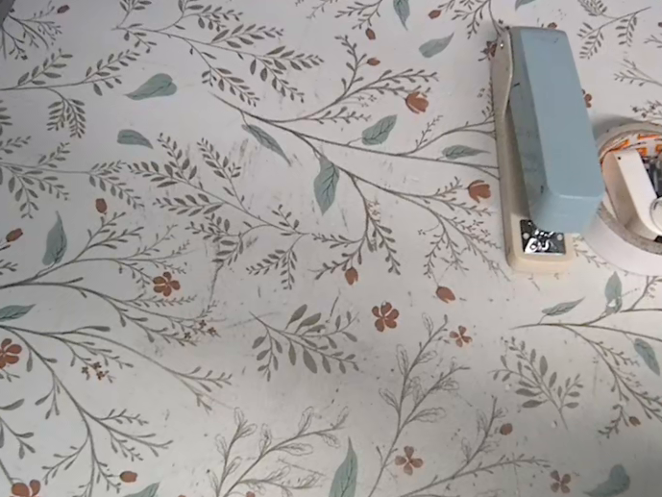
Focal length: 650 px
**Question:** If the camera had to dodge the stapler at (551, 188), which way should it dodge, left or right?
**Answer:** left

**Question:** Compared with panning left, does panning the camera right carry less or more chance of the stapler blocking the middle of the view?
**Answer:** more

